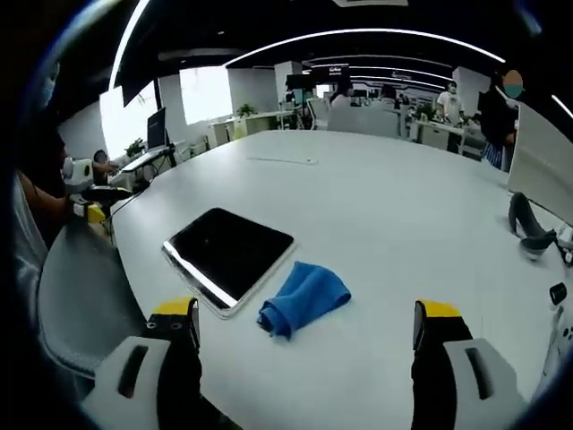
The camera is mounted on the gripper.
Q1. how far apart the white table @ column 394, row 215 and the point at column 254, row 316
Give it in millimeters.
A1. about 308 millimeters

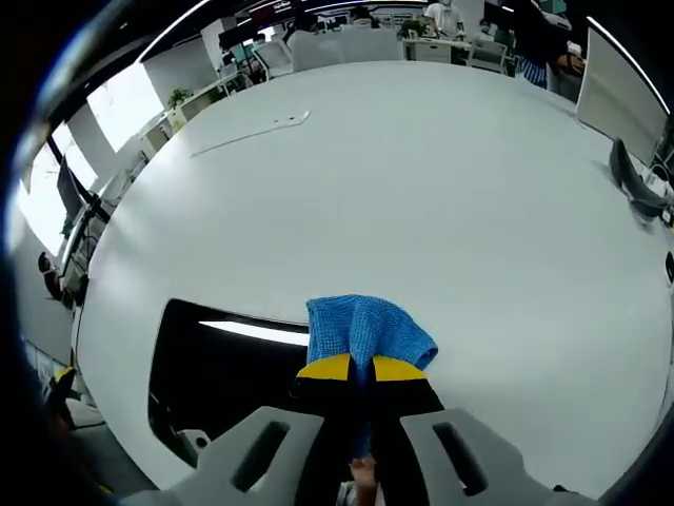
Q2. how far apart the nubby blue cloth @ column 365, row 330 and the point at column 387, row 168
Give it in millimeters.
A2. about 183 millimeters

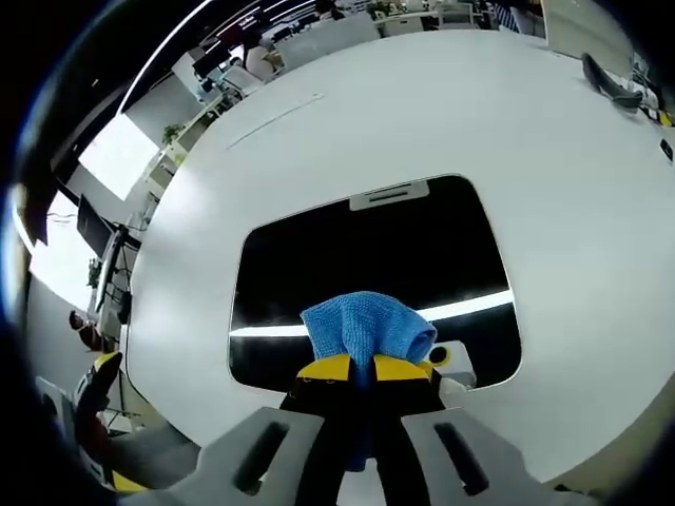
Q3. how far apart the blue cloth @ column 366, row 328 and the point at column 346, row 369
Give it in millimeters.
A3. about 26 millimeters

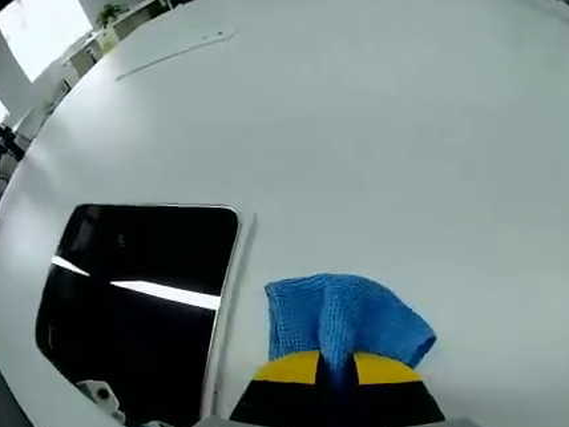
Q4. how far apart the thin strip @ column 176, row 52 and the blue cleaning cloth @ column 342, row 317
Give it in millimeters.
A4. about 500 millimeters

